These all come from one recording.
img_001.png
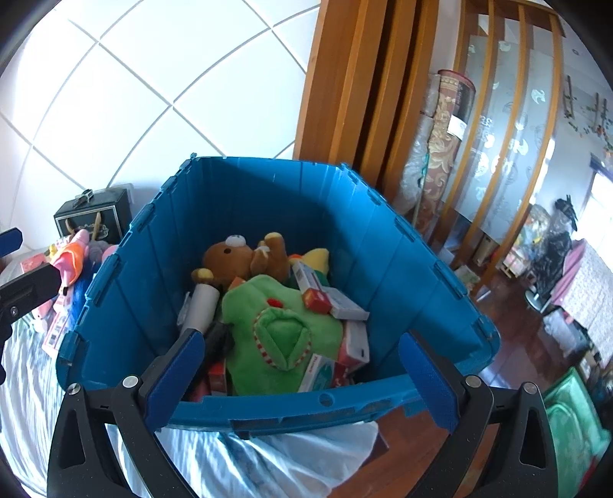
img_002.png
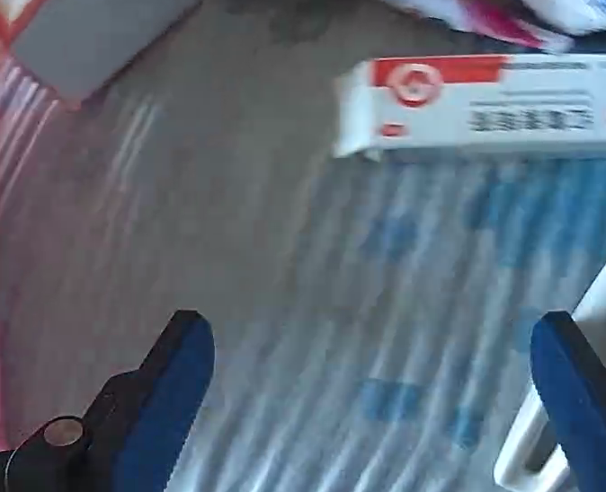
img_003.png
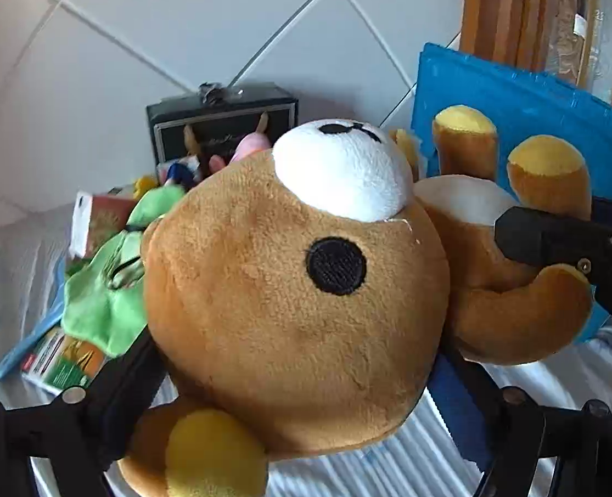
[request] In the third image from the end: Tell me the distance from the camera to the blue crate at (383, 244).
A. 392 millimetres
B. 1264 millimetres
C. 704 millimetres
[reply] A. 392 millimetres
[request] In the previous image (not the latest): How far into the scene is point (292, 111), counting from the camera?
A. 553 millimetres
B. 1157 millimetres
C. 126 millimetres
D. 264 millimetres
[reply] C. 126 millimetres
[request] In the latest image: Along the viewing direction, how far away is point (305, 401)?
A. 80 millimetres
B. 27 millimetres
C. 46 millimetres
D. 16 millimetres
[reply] A. 80 millimetres
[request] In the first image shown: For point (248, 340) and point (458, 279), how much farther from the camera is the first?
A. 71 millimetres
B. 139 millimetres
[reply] A. 71 millimetres
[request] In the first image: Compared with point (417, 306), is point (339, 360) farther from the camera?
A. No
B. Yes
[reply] B. Yes
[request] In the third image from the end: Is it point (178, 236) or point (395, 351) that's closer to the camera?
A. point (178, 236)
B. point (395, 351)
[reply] B. point (395, 351)
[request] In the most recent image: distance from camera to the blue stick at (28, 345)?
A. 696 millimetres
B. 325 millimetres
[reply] B. 325 millimetres
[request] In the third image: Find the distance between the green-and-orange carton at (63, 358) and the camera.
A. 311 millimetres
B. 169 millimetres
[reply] A. 311 millimetres
